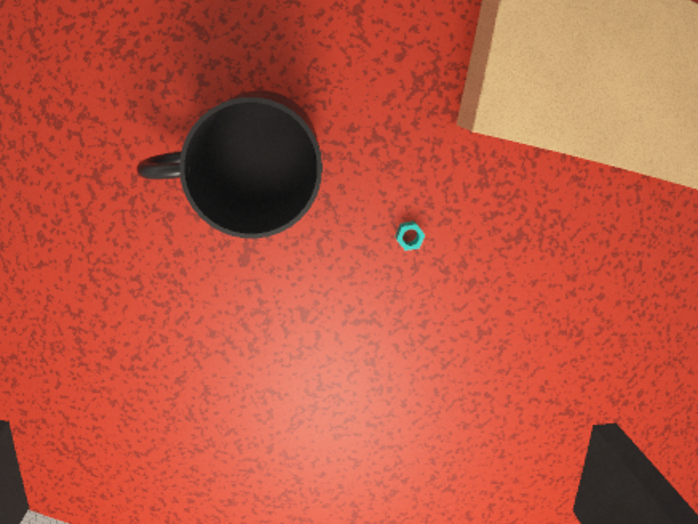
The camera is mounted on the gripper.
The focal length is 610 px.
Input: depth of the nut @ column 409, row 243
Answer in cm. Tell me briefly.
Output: The depth is 47 cm.
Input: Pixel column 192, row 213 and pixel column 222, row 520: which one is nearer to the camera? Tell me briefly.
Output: pixel column 192, row 213
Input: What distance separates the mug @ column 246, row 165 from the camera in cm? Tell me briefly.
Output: Approximately 44 cm.
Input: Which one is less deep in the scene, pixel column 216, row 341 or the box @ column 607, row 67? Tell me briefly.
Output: I'd say the box @ column 607, row 67.
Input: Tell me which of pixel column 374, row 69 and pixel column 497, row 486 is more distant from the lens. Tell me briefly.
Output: Pixel column 497, row 486.
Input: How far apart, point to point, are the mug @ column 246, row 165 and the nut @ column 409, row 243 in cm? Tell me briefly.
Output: approx 14 cm
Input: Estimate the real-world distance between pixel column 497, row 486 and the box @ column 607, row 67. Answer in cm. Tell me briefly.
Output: Somewhere around 39 cm.
